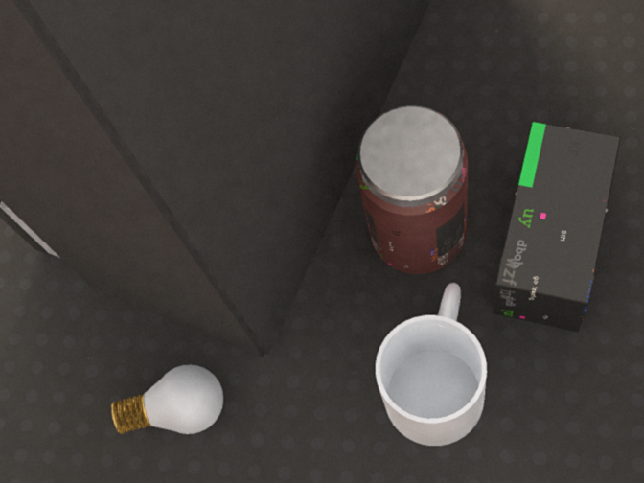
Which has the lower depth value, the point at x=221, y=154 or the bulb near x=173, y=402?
The point at x=221, y=154.
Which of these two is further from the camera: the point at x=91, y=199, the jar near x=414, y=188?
The jar near x=414, y=188.
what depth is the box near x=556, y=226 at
749 millimeters.
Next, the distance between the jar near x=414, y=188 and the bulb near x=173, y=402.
240 millimeters.
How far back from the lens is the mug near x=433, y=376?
791 millimeters.
